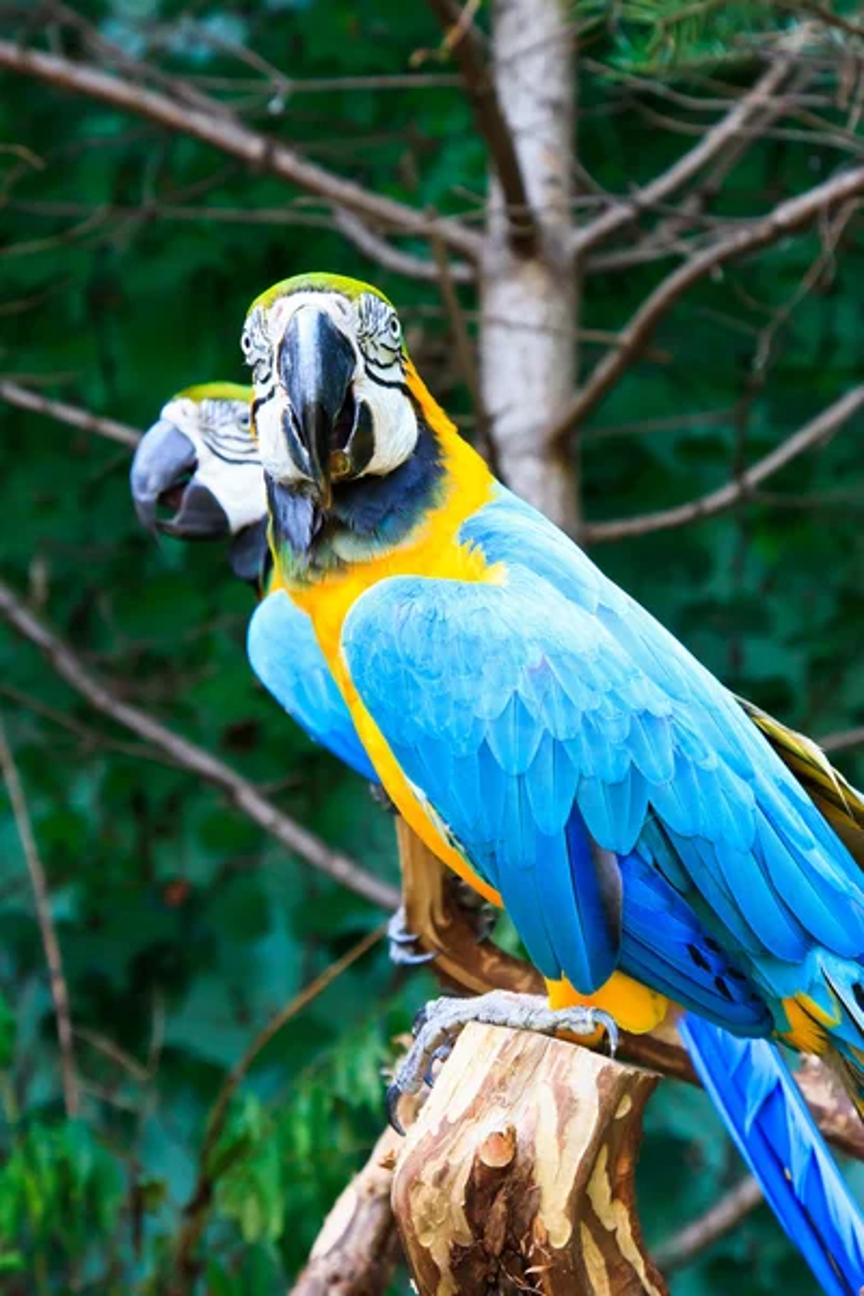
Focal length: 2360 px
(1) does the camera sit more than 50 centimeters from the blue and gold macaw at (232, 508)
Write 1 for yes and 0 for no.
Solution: 1
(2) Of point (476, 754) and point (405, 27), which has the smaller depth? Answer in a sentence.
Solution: Point (476, 754) is closest.
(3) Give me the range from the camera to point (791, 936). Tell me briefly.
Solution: About 64.0 centimeters.
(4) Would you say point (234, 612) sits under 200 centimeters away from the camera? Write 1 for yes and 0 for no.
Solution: 1
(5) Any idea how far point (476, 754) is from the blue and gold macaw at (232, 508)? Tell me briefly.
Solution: Roughly 30.4 centimeters in a straight line.
